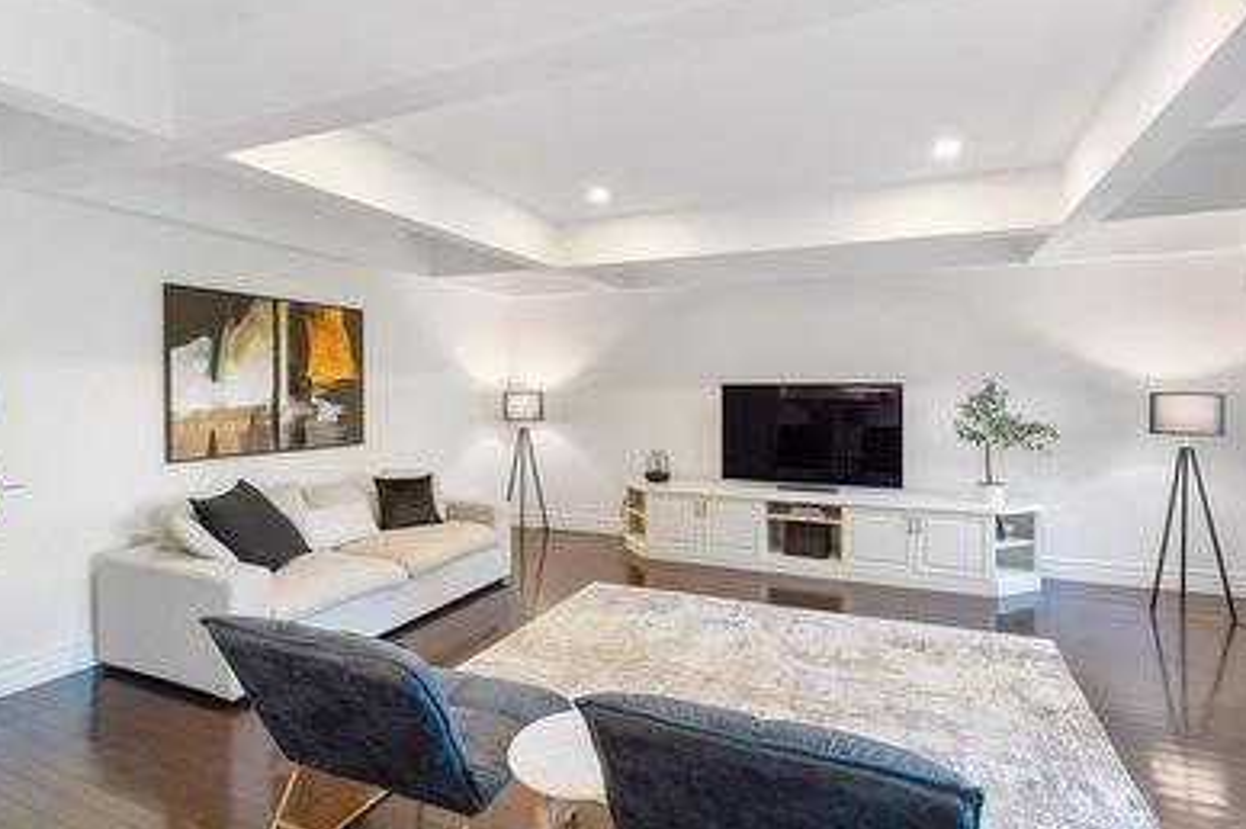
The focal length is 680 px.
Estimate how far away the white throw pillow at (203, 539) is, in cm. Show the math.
Edges: (173, 506), (225, 562)
True size ~ 38.7 cm
Size in pixels = sqrt((225 - 173)**2 + (562 - 506)**2) = 76 px
Distance from the camera = focal length * true size / size in pixels = 680 * 38.7 / 76 = 346.3 cm
